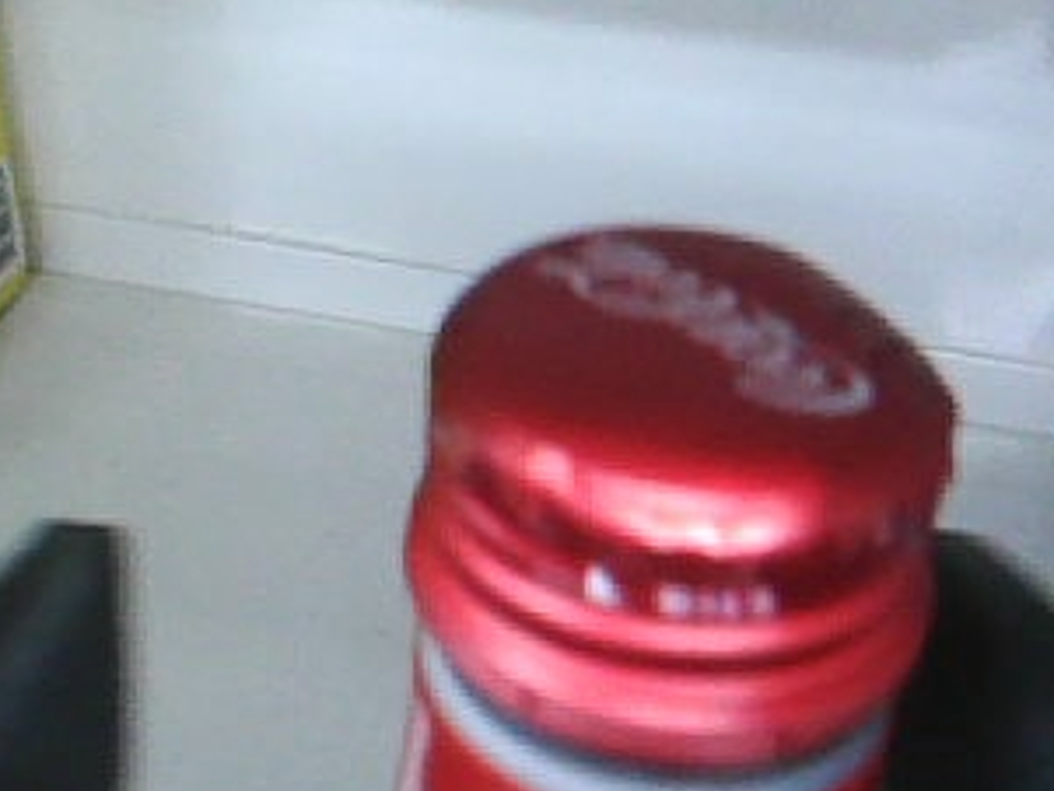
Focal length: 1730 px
### Which way must the cap at pixel (695, 453) move to be centred horizontally in the photo, right or left?
[A] right [B] left
B

### With an aperture of 3.7 centimeters, is the gripper wide enough for the cap at pixel (695, 453)?
[A] Yes [B] No
A

